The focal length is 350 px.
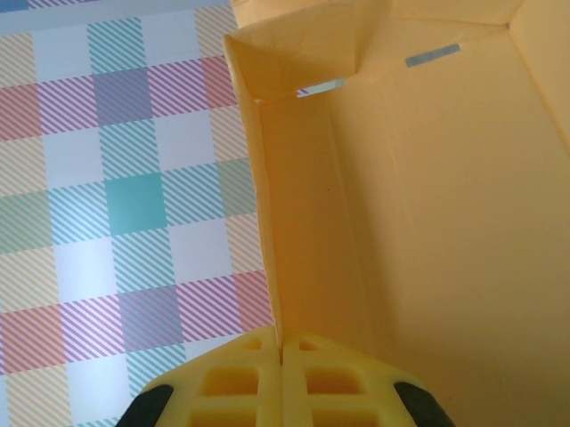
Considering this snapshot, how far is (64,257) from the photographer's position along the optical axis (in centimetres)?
53.0

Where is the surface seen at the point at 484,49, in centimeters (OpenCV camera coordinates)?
(7.8, -6.3, 13.2)

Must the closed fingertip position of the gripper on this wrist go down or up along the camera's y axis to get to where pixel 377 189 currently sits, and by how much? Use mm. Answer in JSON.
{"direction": "up", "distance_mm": 45}

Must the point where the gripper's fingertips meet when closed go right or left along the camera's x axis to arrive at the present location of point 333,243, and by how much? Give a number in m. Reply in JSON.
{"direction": "right", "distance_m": 0.018}

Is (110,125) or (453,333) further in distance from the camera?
(110,125)

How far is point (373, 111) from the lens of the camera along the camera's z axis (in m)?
0.13

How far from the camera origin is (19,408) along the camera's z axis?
504mm

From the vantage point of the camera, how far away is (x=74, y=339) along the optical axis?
518mm

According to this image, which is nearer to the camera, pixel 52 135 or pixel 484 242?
pixel 484 242

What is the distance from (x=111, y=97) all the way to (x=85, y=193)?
0.524 feet

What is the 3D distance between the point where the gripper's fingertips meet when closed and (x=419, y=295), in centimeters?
5.5

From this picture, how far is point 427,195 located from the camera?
127 mm

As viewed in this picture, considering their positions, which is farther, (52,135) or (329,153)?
(52,135)

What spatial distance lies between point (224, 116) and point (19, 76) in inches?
13.39

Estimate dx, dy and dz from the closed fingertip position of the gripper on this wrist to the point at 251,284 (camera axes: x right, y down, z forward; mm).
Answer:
(-44, 70, 435)

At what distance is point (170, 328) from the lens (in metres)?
0.52

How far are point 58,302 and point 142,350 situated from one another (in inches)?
5.77

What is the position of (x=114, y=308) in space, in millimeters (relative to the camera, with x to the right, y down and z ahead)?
(-249, 141, 524)

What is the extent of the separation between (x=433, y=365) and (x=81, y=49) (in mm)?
669

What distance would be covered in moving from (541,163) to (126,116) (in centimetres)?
56.5

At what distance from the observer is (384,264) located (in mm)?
123

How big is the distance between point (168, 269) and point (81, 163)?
218 mm

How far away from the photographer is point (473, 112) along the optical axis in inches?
5.11

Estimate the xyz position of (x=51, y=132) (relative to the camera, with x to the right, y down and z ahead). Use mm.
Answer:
(-363, -131, 550)

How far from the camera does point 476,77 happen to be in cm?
13.1
